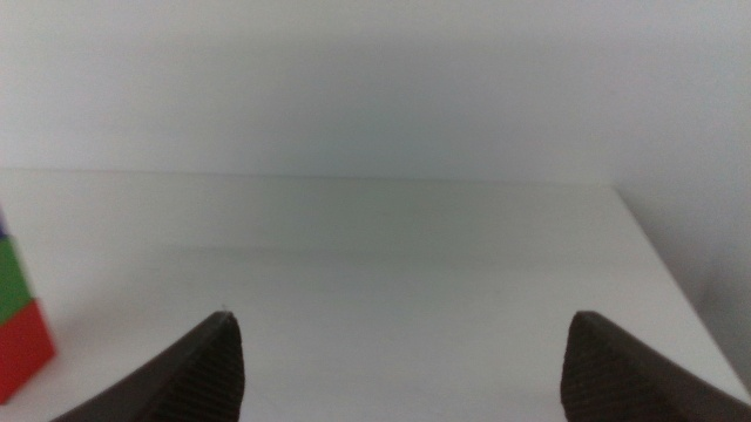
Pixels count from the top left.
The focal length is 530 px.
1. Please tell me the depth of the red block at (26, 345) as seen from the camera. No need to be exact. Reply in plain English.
360 mm from the camera.
